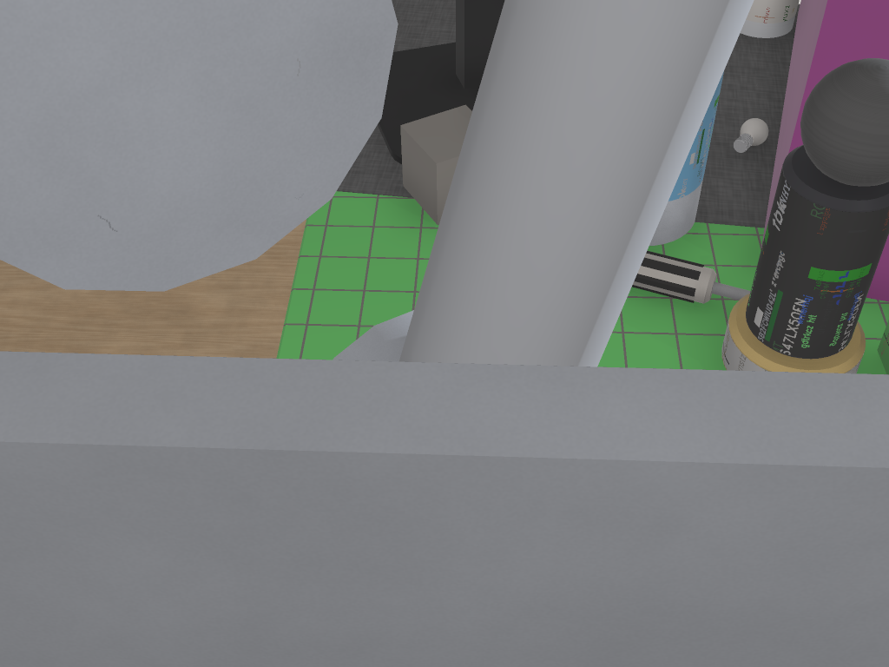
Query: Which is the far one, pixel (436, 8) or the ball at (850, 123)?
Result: pixel (436, 8)
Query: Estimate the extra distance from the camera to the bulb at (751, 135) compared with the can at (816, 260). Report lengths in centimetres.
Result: ~25.9 cm
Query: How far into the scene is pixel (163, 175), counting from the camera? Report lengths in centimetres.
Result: ~23.2 cm
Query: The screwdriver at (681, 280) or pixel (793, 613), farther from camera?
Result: the screwdriver at (681, 280)
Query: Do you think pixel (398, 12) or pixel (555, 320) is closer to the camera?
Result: pixel (555, 320)
